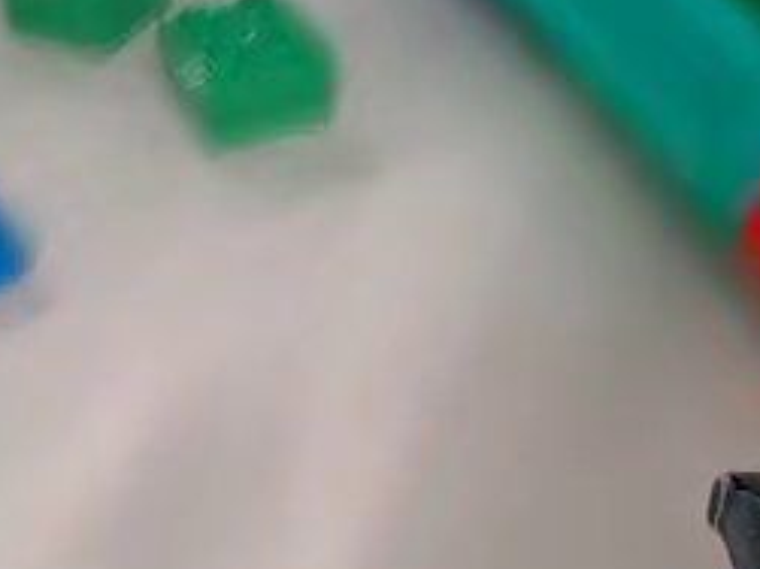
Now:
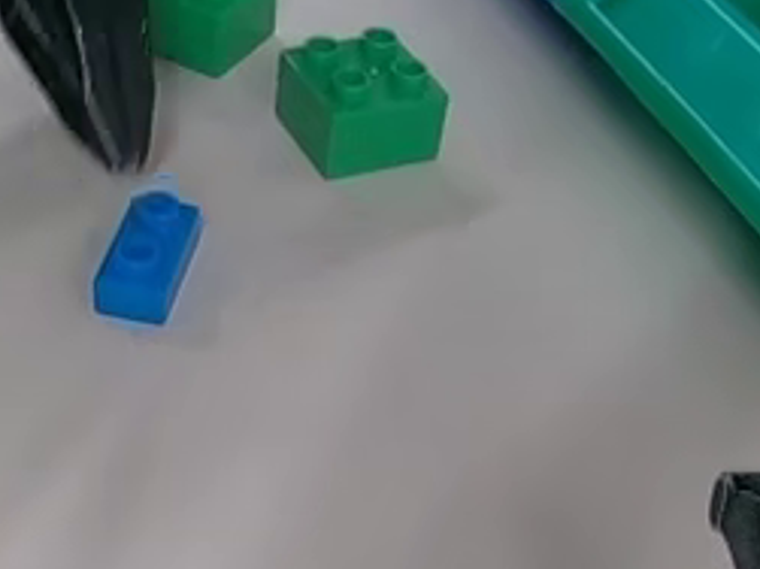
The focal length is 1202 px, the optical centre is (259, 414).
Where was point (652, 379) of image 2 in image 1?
[552, 335]
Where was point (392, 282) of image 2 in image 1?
[276, 252]
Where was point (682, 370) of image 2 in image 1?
[587, 323]
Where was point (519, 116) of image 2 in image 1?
[429, 66]
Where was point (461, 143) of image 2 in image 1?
[364, 100]
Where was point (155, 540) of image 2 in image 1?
out of view
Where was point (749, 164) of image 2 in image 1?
[647, 92]
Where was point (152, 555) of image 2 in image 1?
out of view
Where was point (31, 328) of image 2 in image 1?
out of view
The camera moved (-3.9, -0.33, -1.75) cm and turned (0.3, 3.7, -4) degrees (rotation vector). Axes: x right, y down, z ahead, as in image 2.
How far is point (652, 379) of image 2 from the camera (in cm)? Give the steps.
Same point in image 1: (552, 335)
Lens distortion: small
Corrected for the turn = (552, 335) rotated by (-0.3, -3.7, 4) degrees = (475, 360)
Parallax in x = 475 − 652 = -177 px
Pixels from centre = 475 − 259 = 216 px
Depth = (focal length × move right − pixels from centre × move ahead) / parallax = (1202 × (-3.9) − 216 × (-1.75)) / (-177) = (-4687.8 − (-378)) / (-177) = -4309.8 / (-177) = 24.3 cm
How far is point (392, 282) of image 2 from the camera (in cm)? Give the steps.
Same point in image 1: (276, 252)
Lens distortion: small
Corrected for the turn = (276, 252) rotated by (-0.3, -3.7, 4) degrees = (209, 257)
Parallax in x = 209 − 392 = -183 px
Pixels from centre = 209 − 259 = -50 px
Depth = (focal length × move right − pixels from centre × move ahead) / parallax = (1202 × (-3.9) − (-50) × (-1.75)) / (-183) = (-4687.8 − 87.5) / (-183) = -4775.3 / (-183) = 26.1 cm
